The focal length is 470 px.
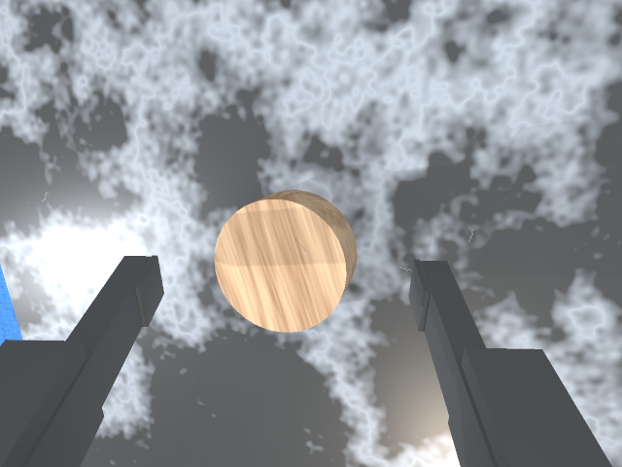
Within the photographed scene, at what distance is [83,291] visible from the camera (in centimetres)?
23.2

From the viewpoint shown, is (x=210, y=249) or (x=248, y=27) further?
(x=210, y=249)

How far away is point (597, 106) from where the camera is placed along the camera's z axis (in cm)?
15.6

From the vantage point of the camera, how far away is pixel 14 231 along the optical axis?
0.235 m

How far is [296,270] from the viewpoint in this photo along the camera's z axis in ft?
0.570

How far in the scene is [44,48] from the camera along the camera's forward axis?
206mm

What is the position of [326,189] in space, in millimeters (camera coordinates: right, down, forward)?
(6, -18, 187)

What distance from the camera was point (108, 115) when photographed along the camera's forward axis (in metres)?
0.205

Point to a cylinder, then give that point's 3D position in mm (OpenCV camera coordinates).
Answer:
(286, 260), at (-9, 10, 174)

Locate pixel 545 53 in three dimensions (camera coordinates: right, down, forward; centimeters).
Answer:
(7.9, -6.0, 15.6)

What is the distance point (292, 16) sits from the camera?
0.175m

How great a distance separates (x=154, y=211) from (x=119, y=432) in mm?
125

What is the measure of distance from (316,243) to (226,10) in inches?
3.82

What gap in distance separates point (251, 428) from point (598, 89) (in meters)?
0.200

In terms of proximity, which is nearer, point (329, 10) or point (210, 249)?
point (329, 10)

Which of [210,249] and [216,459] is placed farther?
[216,459]

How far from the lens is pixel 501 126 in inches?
6.51

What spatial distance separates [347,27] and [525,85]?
6.6cm
